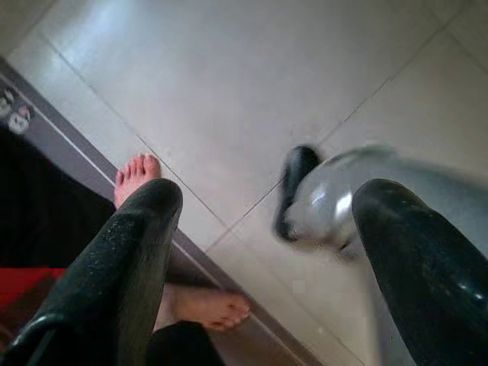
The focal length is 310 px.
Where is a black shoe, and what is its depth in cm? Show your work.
Location: (302, 160)
Edges: (279, 236), (307, 147)
Size in the image = √((307 − 279)² + (236 − 147)²) = 93 px
Real size ≈ 18.8 cm
Depth = focal length × real size ÷ size in the image = 310 × 18.8 ÷ 93 = 62.7 cm
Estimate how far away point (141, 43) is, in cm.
64.1
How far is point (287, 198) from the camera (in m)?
0.602
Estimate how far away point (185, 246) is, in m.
0.638
